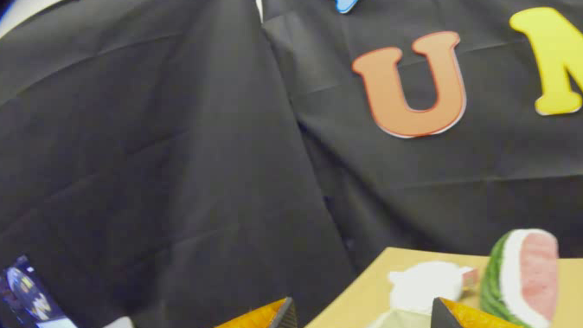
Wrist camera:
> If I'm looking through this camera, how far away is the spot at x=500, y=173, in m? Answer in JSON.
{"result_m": 0.557}
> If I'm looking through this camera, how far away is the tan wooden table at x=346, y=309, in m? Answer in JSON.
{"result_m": 0.613}
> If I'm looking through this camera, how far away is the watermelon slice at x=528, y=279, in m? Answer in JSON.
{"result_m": 0.280}
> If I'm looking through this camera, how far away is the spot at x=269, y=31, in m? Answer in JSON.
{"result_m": 0.965}
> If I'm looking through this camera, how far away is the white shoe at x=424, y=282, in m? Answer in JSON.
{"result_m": 0.435}
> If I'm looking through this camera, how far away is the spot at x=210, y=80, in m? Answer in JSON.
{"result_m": 0.900}
